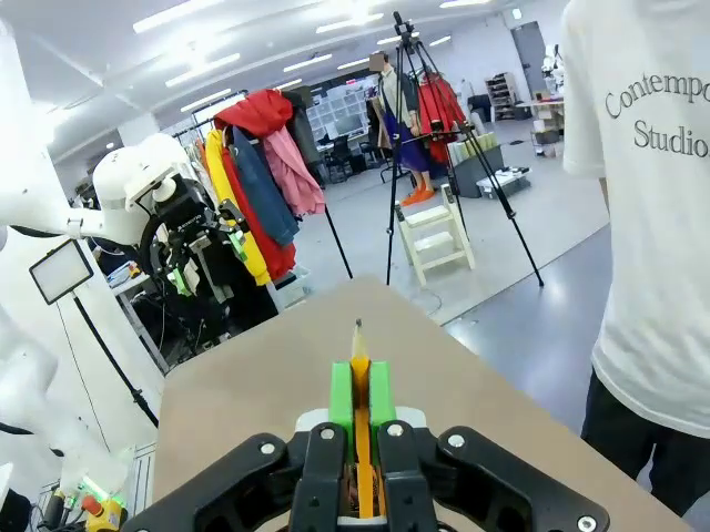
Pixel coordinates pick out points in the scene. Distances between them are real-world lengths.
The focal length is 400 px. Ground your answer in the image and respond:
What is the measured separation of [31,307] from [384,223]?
137.55 inches

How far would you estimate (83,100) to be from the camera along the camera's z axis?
3498mm

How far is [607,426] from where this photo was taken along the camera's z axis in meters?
0.60

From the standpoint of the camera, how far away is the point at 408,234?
109.44 inches

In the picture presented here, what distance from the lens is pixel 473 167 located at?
162.49 inches

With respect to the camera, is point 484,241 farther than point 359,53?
No

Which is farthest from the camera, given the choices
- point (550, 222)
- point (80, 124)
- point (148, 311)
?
point (80, 124)

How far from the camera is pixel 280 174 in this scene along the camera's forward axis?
2.00 metres

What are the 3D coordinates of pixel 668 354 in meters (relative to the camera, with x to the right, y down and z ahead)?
(0.419, 0.104, 0.418)

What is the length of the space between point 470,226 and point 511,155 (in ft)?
8.01

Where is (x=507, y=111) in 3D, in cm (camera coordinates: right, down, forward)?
(249.3, -270.9, 592.5)

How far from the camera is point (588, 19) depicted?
0.40 meters

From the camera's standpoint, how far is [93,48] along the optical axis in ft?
8.73

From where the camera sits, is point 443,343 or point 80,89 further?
point 80,89

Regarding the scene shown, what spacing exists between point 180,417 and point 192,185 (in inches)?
18.90

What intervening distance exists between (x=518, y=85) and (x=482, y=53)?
0.82 m

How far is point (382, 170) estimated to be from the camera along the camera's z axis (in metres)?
6.26
